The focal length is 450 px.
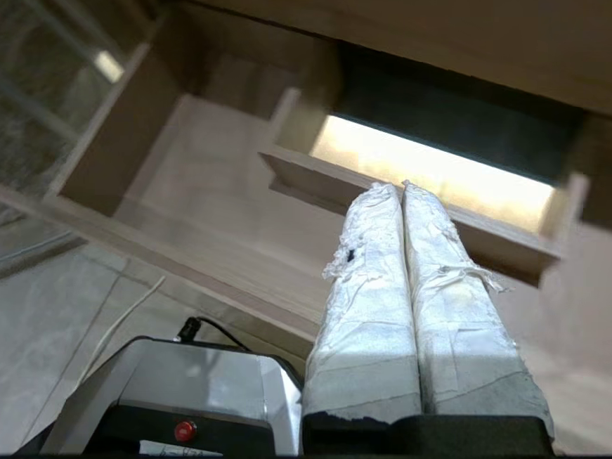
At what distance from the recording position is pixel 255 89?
0.821 metres

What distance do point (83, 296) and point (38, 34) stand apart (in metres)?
0.555

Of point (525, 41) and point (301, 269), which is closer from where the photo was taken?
point (525, 41)

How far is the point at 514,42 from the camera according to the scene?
0.459m

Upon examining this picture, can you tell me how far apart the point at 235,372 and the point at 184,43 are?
54.9cm

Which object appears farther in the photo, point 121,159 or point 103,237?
point 121,159

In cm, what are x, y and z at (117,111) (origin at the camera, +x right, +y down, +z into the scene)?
(-28.6, -18.2, 74.0)

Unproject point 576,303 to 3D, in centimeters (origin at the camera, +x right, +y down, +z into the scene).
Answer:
(37.9, 10.4, 59.9)

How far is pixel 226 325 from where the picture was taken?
3.201 ft

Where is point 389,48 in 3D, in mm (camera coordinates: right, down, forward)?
(107, -230, 570)

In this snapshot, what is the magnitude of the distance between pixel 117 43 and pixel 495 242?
0.702 m

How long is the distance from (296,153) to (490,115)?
0.357 metres

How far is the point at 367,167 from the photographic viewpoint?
29.90 inches

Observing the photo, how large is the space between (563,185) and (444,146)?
0.214 meters

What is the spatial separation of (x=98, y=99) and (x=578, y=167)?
803mm

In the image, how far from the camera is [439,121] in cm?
76.4

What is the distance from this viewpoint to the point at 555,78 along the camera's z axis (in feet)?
1.581

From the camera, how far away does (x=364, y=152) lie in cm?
77.1

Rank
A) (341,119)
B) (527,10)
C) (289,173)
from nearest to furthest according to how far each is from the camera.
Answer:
(527,10) < (289,173) < (341,119)

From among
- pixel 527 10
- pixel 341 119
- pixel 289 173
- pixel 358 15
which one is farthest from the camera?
pixel 341 119

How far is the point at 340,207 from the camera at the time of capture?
717mm

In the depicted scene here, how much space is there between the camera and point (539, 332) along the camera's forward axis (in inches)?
23.62

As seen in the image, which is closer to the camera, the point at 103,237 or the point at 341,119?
the point at 103,237
